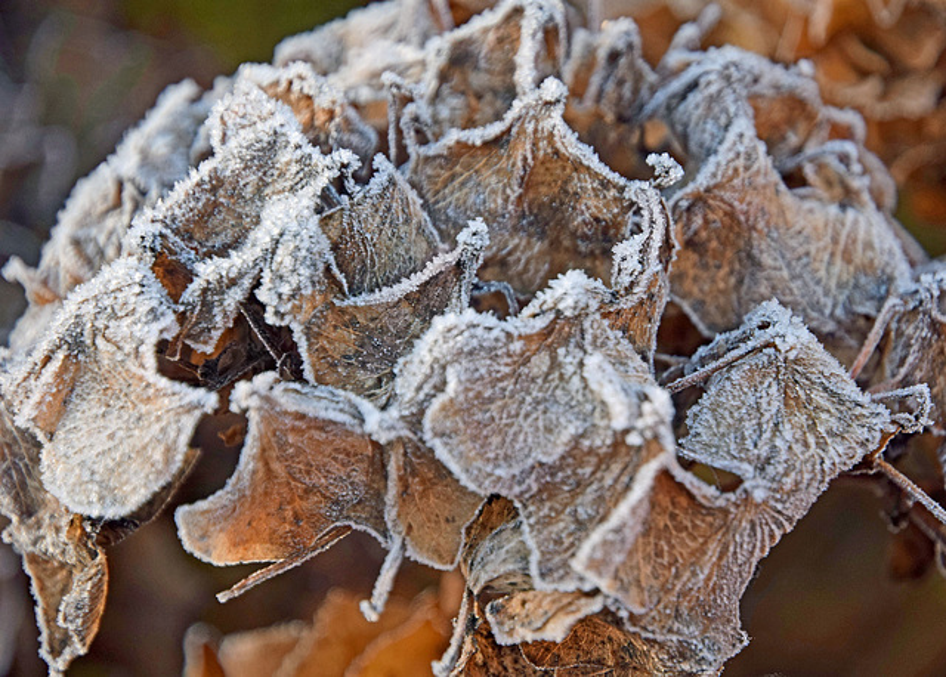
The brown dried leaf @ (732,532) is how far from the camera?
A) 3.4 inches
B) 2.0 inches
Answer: A) 3.4 inches
